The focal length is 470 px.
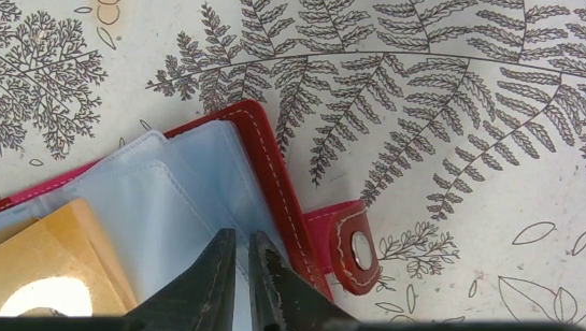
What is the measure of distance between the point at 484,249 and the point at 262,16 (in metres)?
0.101

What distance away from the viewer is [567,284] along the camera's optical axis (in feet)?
0.487

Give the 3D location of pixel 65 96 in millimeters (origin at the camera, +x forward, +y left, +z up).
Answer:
(159, 82, 25)

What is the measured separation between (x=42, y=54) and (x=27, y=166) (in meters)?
0.042

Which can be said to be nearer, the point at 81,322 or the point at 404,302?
the point at 81,322

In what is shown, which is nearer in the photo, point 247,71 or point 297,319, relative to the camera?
point 297,319

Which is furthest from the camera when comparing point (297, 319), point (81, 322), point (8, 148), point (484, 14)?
point (8, 148)

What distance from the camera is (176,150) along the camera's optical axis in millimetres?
146

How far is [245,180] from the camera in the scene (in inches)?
5.73

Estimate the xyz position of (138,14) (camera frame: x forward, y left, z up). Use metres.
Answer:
(0.153, 0.052, 0.051)

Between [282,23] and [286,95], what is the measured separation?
0.022 metres

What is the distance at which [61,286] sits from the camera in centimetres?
15.7

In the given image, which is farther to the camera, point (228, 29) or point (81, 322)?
point (228, 29)

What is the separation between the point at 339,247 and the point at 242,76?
0.205 feet

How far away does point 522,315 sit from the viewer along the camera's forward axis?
151 millimetres

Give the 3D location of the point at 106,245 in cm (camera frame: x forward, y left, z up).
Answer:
(15.3, 6.4, -2.7)

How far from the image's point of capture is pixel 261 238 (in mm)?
134

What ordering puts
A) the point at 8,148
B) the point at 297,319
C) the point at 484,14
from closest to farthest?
the point at 297,319, the point at 484,14, the point at 8,148

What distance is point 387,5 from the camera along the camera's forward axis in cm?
14.4

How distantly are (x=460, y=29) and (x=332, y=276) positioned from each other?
8.5 cm

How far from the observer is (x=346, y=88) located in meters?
0.149

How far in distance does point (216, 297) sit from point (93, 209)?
0.260 ft

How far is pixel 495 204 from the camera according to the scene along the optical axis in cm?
14.8
